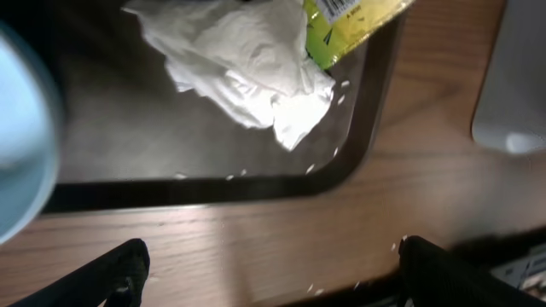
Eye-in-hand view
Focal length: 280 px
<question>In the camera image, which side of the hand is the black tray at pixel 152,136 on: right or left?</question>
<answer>left</answer>
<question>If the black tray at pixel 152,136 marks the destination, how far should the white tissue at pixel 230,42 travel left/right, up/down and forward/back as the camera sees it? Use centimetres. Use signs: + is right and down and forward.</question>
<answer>-5.0, +4.6, +2.4</answer>
